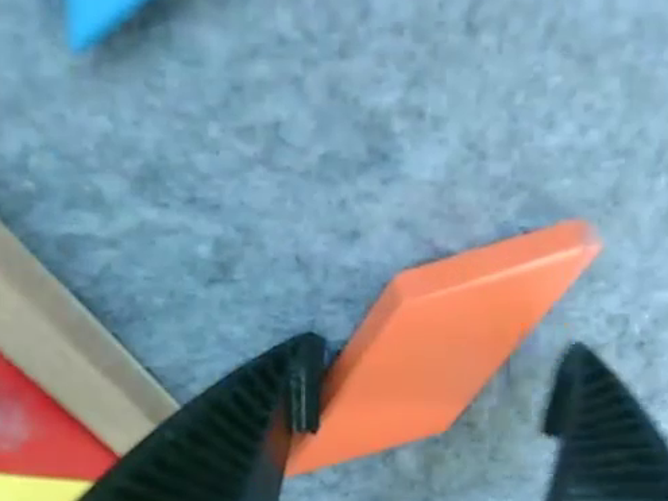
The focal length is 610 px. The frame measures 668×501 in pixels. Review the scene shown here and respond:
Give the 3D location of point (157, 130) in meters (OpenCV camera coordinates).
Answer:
(-0.024, -0.016, 0.084)

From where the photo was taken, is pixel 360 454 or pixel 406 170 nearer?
pixel 406 170

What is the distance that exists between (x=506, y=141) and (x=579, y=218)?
22 millimetres

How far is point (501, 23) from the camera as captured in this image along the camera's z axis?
0.081 metres

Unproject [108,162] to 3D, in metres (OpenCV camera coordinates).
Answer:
(-0.031, -0.012, 0.086)

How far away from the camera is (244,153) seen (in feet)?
0.287

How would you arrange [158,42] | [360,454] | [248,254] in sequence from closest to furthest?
[158,42], [248,254], [360,454]

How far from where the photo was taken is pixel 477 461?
139 millimetres

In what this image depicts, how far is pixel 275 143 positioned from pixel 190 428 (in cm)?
4.4

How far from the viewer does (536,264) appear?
0.096m

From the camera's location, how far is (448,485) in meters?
0.143

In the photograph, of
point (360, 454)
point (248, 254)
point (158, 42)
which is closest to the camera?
point (158, 42)

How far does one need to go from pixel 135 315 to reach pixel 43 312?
0.015 meters

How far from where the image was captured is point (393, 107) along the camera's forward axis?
8.6 centimetres

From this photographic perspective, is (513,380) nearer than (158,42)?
No

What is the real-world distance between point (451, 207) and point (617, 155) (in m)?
0.028

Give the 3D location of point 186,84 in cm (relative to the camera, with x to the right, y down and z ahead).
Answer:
(-1.9, -2.2, 8.1)

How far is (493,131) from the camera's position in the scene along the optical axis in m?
0.090

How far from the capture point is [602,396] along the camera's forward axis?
3.89 inches

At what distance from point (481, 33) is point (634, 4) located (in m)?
0.022

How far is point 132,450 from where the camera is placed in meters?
0.089

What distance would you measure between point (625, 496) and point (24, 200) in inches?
3.63

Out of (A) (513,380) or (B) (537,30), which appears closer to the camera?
(B) (537,30)
